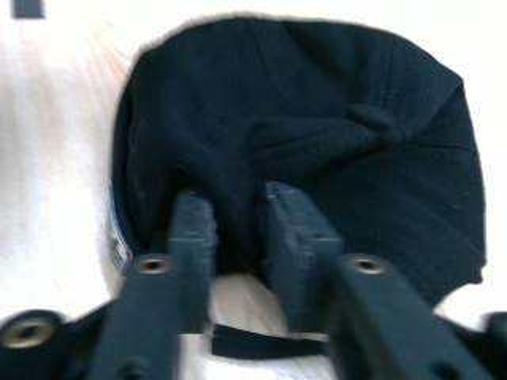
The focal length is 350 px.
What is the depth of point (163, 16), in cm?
27.4
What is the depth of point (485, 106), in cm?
27.0
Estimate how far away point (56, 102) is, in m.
0.208
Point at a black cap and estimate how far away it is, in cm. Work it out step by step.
Location: (314, 106)
Edges: (115, 123), (481, 177)
Size in the image = √((481 - 115)² + (177 - 123)²) = 370 px
Physical size ≈ 17.3 cm
Distance from the camera = focal length · physical size / size in the image = 350 · 17.3 / 370 = 16.4 cm
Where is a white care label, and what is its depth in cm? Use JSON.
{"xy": [119, 249], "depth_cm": 14.1}
